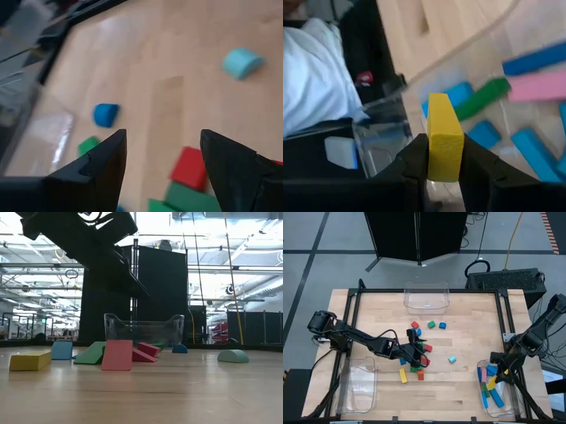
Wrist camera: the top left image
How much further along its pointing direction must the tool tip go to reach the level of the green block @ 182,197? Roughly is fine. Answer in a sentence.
Depth-wise, along the approach, the green block @ 182,197 lies in front of the fingers by 4 centimeters.

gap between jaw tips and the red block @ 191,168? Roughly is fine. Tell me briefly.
Distance from the fingertips to the red block @ 191,168: 9 centimeters.

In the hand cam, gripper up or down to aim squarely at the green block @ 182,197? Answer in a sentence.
Seen from the hand camera, aiming at the green block @ 182,197 calls for a shift down.

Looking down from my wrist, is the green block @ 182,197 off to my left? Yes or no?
no

